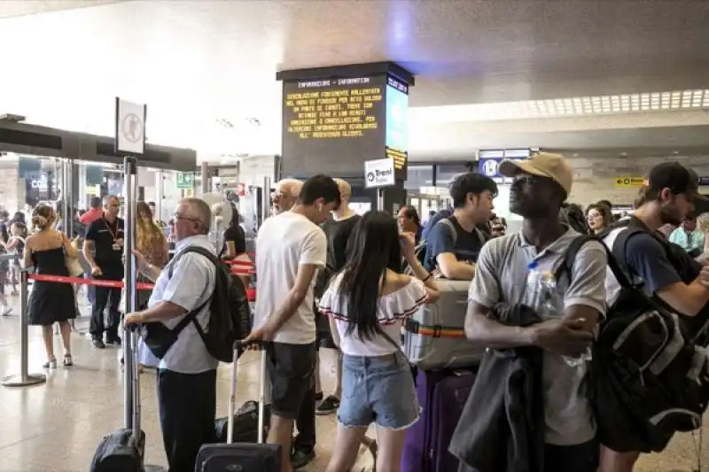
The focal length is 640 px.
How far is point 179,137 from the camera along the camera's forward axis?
15492 millimetres

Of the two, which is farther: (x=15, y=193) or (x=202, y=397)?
(x=15, y=193)

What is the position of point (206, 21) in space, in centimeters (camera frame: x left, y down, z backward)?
(130, -188, -557)

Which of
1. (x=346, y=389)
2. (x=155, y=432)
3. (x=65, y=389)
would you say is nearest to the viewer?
(x=346, y=389)

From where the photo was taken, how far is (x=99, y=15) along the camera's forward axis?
213 inches

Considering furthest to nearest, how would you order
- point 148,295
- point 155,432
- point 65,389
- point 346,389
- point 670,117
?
point 670,117 > point 148,295 > point 65,389 > point 155,432 > point 346,389

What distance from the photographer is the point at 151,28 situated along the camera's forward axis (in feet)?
19.1

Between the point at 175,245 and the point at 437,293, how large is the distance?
1.39m

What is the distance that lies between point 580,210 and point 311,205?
4.51 ft

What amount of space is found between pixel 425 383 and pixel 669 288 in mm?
1347

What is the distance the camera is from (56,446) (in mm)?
4227

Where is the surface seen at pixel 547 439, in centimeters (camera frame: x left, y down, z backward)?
(-57, 60, -188)

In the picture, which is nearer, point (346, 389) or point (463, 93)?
point (346, 389)

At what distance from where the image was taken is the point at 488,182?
11.9ft

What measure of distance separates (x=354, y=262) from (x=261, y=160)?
1695 cm

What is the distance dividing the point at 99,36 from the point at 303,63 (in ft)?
6.94

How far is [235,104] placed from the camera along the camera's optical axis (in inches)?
415

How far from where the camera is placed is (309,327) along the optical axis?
3.33 meters

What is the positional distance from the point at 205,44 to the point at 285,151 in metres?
1.73

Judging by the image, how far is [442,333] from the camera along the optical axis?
10.3 ft

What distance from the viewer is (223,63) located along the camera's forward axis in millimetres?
7203

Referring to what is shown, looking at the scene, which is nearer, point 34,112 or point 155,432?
point 155,432

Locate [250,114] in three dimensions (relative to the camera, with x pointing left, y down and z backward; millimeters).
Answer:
(1902, -2217, -11625)
